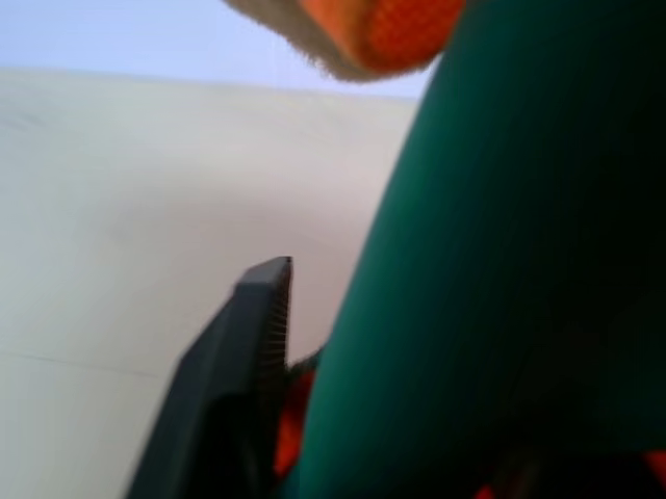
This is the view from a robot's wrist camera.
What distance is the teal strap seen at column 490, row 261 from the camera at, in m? The camera is separated from the teal strap seen at column 490, row 261 by 0.06m.
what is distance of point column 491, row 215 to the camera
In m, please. Seen from the camera, point column 491, row 215 lies at a depth of 0.06m.
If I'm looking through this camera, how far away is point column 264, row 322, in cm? Point column 264, row 322 appears at a camera distance of 7cm.
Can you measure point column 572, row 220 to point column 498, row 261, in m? Point column 572, row 220 and point column 498, row 261 sit about 0.01m from each other.
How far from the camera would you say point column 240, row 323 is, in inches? Point column 240, row 323 is at a depth of 3in.
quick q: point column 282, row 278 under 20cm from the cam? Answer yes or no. Yes.
